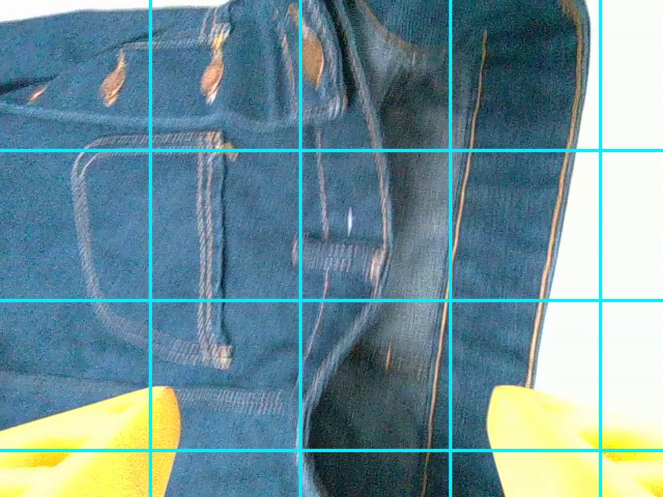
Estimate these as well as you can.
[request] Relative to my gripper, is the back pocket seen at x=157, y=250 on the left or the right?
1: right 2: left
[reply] 2
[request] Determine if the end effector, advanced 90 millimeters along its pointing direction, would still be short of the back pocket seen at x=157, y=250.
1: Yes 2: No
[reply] 1
